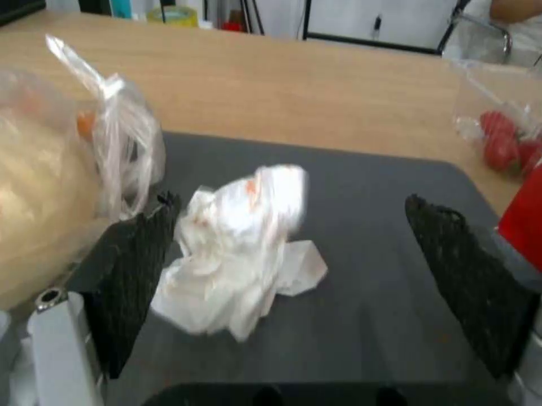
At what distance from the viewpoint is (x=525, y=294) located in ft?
0.24

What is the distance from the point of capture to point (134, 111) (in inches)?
5.96

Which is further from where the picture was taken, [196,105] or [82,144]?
[196,105]

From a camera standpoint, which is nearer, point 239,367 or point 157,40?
point 239,367

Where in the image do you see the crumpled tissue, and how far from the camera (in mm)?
(243,248), 115 mm

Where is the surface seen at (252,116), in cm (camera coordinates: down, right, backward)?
(-6.3, -1.8, -26.7)

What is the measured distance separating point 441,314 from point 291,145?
146mm

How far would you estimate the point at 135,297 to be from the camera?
0.304 ft

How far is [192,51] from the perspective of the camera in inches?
13.63

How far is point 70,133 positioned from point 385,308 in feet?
0.58

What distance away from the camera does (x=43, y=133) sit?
0.12 metres

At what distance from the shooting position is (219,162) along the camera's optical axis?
8.36 inches

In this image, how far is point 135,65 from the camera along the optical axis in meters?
0.30

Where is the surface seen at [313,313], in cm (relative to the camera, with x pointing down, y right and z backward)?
(4.5, 2.3, -14.9)

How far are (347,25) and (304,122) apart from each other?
2.55m

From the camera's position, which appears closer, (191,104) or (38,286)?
(38,286)

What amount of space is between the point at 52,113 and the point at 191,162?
9.2 centimetres

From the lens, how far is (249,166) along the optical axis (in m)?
0.22
